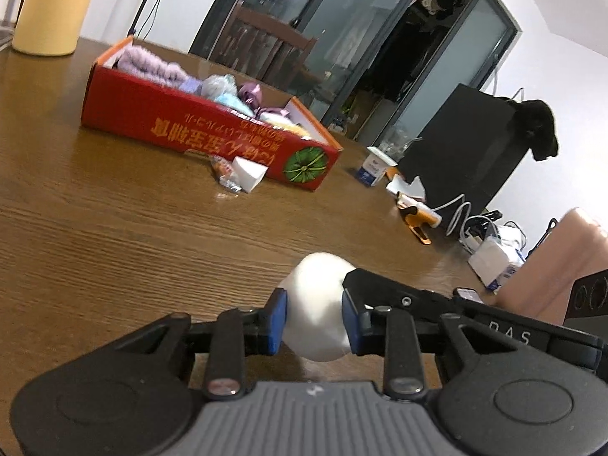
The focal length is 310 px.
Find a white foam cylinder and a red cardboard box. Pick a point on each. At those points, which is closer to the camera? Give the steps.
White foam cylinder: at (314, 333), depth: about 13.7 cm
Red cardboard box: at (123, 104), depth: about 26.2 cm
Depths: 13.7 < 26.2
Closer to the camera: white foam cylinder
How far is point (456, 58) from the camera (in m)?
2.29
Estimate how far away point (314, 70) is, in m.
2.12
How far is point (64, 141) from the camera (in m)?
0.22
